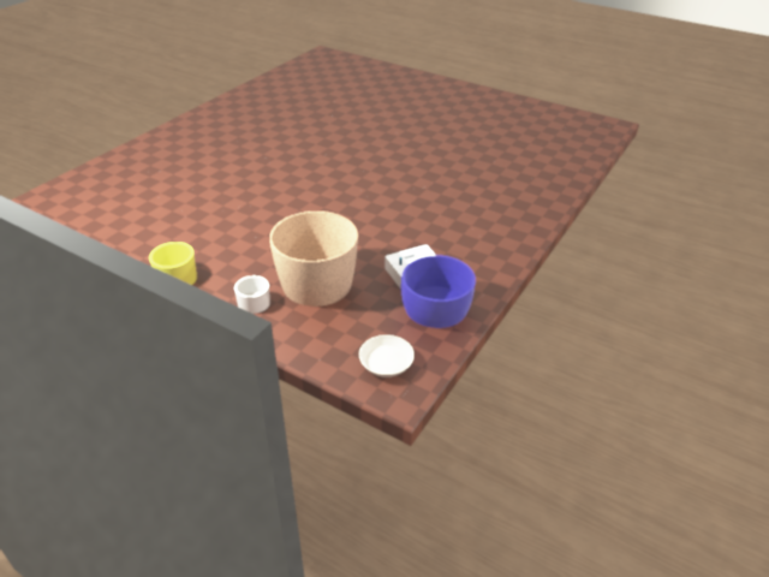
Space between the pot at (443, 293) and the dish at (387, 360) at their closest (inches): 2.0 inches
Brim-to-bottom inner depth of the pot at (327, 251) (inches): 3.4 inches
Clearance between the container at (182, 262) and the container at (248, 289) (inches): 3.4 inches
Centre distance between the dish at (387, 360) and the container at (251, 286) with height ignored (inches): 9.3 inches
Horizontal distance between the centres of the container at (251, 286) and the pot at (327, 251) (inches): 4.1 inches
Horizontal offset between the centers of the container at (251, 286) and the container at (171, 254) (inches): 5.6 inches
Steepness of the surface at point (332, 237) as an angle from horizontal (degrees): 84°
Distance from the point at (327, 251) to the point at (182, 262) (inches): 9.2 inches
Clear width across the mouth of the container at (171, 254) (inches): 2.3 inches
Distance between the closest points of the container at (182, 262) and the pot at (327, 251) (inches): 5.0 inches
